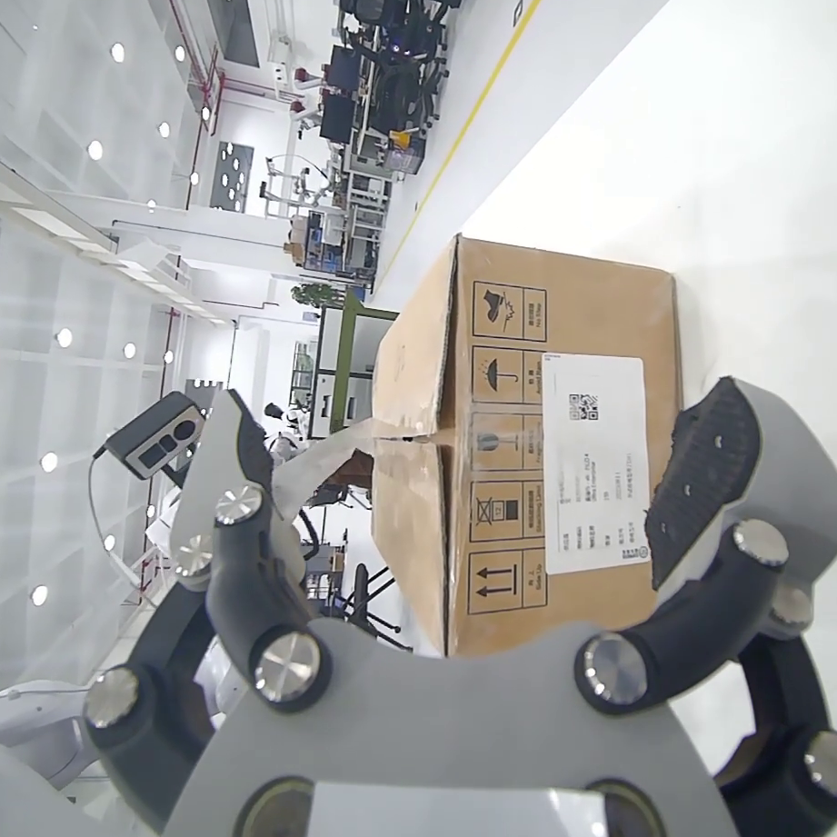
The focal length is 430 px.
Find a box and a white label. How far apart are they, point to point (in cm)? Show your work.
Box: at (477, 434), depth ~ 24.0 cm
White label: at (594, 397), depth ~ 26.5 cm
Gap across the image ~ 7.5 cm
Depth gap = 26.5 - 24.0 = 2.5 cm
Distance = sqrt(gap across the image**2 + depth gap**2) = sqrt(7.5**2 + 2.5**2) = 7.9 cm
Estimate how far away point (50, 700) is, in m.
0.456
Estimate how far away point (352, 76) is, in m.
3.735
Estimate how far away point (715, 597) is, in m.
0.062
